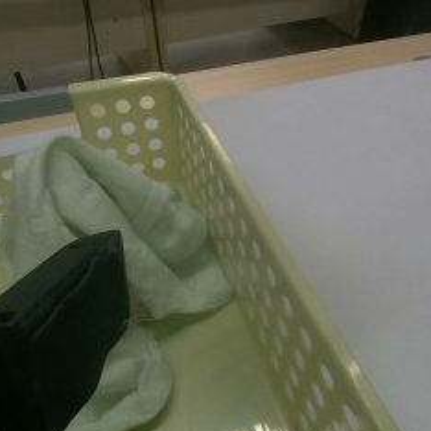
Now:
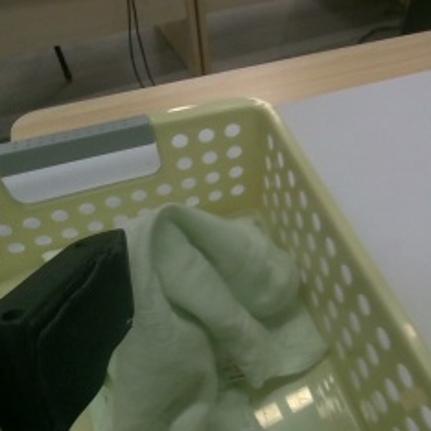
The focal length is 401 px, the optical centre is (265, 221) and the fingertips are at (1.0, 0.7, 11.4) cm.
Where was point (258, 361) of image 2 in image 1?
[158, 291]
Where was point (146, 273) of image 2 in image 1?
[37, 186]
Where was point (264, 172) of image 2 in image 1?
[179, 143]
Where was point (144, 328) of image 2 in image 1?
[36, 236]
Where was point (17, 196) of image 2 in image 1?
out of view
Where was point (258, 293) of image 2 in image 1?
[165, 238]
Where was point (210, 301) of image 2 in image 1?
[105, 224]
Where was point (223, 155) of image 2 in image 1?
[141, 127]
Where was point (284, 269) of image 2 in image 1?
[188, 216]
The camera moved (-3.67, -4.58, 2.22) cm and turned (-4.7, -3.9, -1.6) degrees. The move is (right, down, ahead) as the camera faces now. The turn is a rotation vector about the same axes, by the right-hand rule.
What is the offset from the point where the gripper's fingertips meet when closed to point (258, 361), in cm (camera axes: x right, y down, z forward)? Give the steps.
Match in image 1: (158, 291)
Lens distortion: small
Without the rotation = (158, 291) rotated by (4.7, 3.9, 1.6) degrees = (186, 254)
Parallax in y = 254 - 361 = -107 px
Pixels from centre = 254 - 221 = 33 px
Depth = (focal length * move down - pixels from centre * move ahead) / parallax = (401 * (-4.58) - 33 * 2.22) / (-107) = (-1836.58 - 73.26) / (-107) = -1909.84 / (-107) = 17.8 cm
Right of the camera = (x - centre x) * depth / focal length = (258 - 265) * 17.8 / 401 = -0.3 cm
Down from the camera = (y - centre y) * depth / focal length = (361 - 221) * 17.8 / 401 = 6.2 cm
From the fingertips = (right, down, depth) - fingertips = (-0.3, 6.2, 17.8) - (1.0, 0.7, 11.4) = (-1.3, 5.5, 6.4) cm
Is that point where the fingertips would close? no
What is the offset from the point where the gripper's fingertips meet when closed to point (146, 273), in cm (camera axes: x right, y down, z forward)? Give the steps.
Match in image 1: (37, 186)
Lens distortion: small
Without the rotation = (37, 186) rotated by (4.7, 3.9, 1.6) degrees = (71, 149)
Parallax in y = 149 - 273 = -124 px
Pixels from centre = 149 - 221 = -72 px
Depth = (focal length * move down - pixels from centre * move ahead) / parallax = (401 * (-4.58) - (-72) * 2.22) / (-124) = (-1836.58 - (-159.84)) / (-124) = -1676.74 / (-124) = 13.5 cm
Right of the camera = (x - centre x) * depth / focal length = (146 - 265) * 13.5 / 401 = -4.0 cm
Down from the camera = (y - centre y) * depth / focal length = (273 - 221) * 13.5 / 401 = 1.8 cm
From the fingertips = (right, down, depth) - fingertips = (-4.0, 1.8, 13.5) - (1.0, 0.7, 11.4) = (-5.0, 1.1, 2.1) cm
Is that point where the fingertips would close? no
